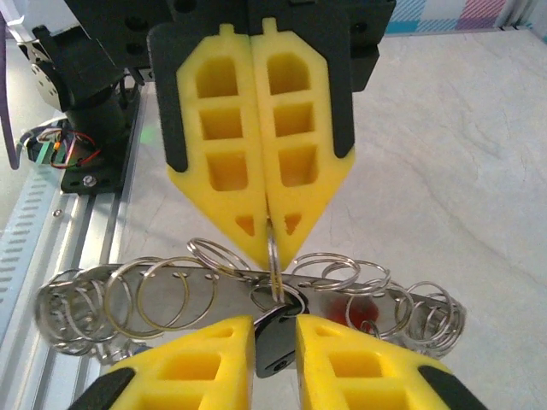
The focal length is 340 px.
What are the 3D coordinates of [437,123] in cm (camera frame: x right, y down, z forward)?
(23.6, -11.7, 47.0)

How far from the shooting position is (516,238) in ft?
1.166

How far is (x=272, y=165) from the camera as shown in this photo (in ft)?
0.290

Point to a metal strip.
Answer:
[218,295]

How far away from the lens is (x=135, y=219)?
369 mm

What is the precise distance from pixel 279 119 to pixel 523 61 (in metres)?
0.683

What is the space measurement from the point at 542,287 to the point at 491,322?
0.234 ft

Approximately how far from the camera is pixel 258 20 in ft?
0.277

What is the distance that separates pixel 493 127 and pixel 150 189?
0.467 meters

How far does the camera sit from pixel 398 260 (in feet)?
1.114

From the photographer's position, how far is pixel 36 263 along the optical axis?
33.5 centimetres

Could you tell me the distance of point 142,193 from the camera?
39.1 cm

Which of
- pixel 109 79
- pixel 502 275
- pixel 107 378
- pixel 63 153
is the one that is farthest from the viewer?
pixel 63 153

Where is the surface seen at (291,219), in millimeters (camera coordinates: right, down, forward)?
(6, 4, 92)

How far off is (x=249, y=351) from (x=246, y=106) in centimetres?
6.2

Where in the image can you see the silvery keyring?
(273, 256)

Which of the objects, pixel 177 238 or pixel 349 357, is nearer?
pixel 349 357

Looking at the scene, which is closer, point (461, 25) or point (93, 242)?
point (93, 242)

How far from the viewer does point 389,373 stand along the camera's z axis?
0.209ft
